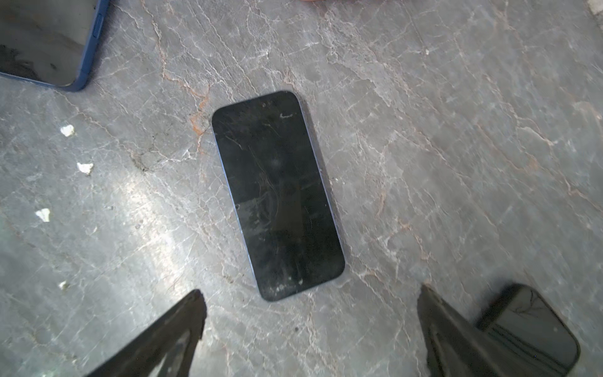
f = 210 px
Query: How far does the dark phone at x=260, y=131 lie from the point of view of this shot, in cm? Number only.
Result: 16.9
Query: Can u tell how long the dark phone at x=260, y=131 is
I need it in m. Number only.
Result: 0.146
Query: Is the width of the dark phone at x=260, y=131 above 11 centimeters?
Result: No.
